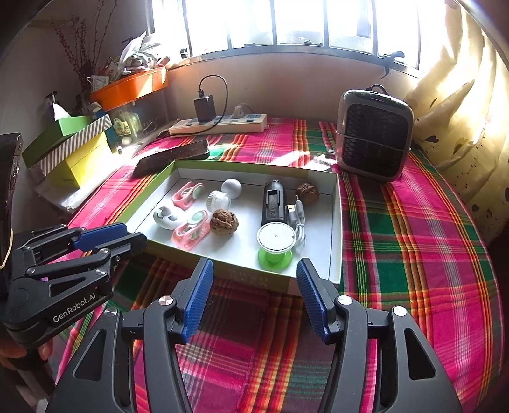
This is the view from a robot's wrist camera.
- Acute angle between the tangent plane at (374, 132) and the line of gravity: 6 degrees
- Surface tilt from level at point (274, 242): 3 degrees
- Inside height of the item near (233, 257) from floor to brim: 3.4 cm
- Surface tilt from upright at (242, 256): 90 degrees
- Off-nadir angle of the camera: 48 degrees
